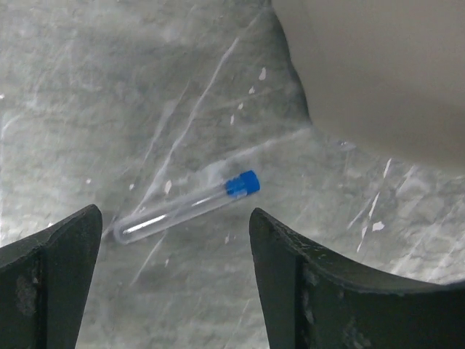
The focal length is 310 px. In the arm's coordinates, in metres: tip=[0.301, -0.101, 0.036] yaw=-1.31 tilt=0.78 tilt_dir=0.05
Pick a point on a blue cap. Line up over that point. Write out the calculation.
Blue cap: at (243, 185)
Spot straight below the gripper: (166, 200)
Offset right in the image ≈ 0.042 m
Offset up in the image ≈ 0.009 m
Image right, in the arm's axes = (cos(yaw), sin(yaw)) = (cos(-1.31), sin(-1.31)) = (0.258, -0.966)
Image up, in the arm's axes = (-sin(yaw), cos(yaw)) = (0.966, 0.258)
Move = offset right × image right + offset up × image up = 0.042 × (0.258, -0.966) + 0.009 × (0.966, 0.258) = (0.020, -0.038) m
Goal = tip + move = (0.301, -0.101) + (0.020, -0.038) = (0.321, -0.139) m
Distance to move = √(0.020² + (-0.038)²) = 0.043 m
Lined up before moving (within 0.02 m)? 0.043 ≥ 0.02, so no
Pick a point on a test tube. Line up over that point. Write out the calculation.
Test tube: at (146, 223)
Spot straight below the gripper: (166, 200)
Offset right in the image ≈ -0.011 m
Offset up in the image ≈ -0.014 m
Image right, in the arm's axes = (cos(yaw), sin(yaw)) = (cos(-1.31), sin(-1.31)) = (0.258, -0.966)
Image up, in the arm's axes = (-sin(yaw), cos(yaw)) = (0.966, 0.258)
Move = offset right × image right + offset up × image up = -0.011 × (0.258, -0.966) + (-0.014) × (0.966, 0.258) = (-0.016, 0.007) m
Goal = tip + move = (0.301, -0.101) + (-0.016, 0.007) = (0.285, -0.094) m
Distance to move = √((-0.016)² + 0.007²) = 0.017 m
Lined up before moving (within 0.02 m)? 0.017 < 0.02, so yes
